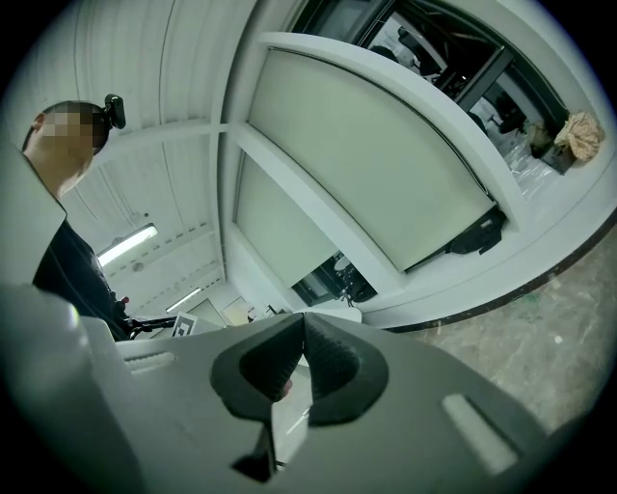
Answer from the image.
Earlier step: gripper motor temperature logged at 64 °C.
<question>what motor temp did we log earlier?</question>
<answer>The gripper motor temperature was logged at 64 °C.</answer>
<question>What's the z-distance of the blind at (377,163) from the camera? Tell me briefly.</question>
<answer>Depth: 29.5 inches.</answer>
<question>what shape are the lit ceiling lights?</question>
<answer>Long, thin straight bars</answer>
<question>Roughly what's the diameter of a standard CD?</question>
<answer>About 12 cm</answer>
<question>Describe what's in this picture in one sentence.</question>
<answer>A fisheye view past dark gripper jaws shows a white room with pale blinds over the windows, a bright ceiling light, and a person on the left with a device strapped to their head.</answer>
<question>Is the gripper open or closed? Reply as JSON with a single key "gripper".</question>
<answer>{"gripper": "closed"}</answer>
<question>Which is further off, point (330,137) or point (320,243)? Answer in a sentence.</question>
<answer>Point (320,243) is further away.</answer>
